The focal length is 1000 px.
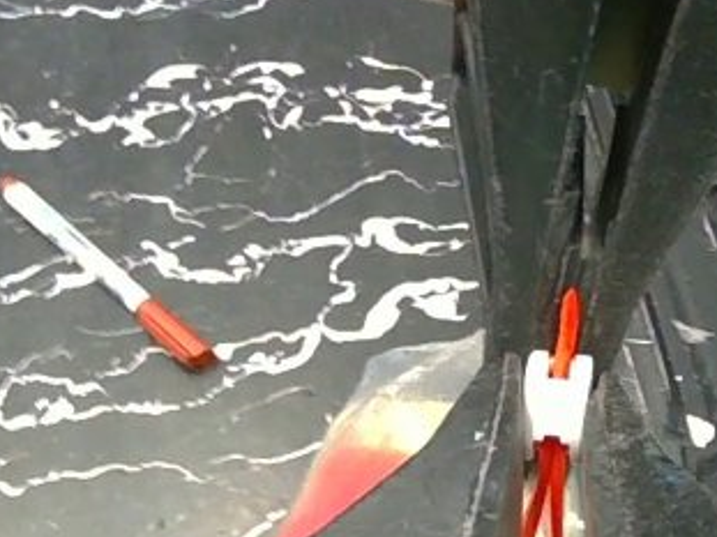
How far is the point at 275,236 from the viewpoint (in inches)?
19.24

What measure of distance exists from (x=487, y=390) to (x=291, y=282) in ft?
1.128

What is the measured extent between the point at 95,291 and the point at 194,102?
0.117 m

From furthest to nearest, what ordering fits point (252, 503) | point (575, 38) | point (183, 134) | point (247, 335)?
point (183, 134), point (247, 335), point (252, 503), point (575, 38)

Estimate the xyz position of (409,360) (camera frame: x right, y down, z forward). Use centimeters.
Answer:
(2.4, 4.0, 43.7)

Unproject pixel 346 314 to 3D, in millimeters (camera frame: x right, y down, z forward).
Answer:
(-3, 21, 461)

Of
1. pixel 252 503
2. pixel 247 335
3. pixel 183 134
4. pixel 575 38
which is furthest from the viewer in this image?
pixel 183 134

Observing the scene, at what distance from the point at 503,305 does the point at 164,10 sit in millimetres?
472

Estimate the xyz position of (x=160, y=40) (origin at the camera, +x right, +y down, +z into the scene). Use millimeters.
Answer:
(-102, -122, 566)

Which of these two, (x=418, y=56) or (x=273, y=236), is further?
(x=418, y=56)

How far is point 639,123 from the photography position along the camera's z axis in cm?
13.2

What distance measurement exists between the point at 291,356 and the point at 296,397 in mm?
21

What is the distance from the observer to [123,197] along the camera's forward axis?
50.8 centimetres

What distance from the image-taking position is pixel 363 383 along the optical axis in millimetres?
425

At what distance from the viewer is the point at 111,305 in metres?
0.475

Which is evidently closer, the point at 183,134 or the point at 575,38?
the point at 575,38

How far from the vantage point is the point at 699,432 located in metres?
0.416

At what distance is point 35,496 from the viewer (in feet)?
1.406

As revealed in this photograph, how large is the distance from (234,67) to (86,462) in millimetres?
222

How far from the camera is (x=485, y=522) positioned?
0.090m

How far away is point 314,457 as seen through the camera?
0.425 meters

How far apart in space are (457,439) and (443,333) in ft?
1.109

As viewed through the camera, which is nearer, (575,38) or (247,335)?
(575,38)
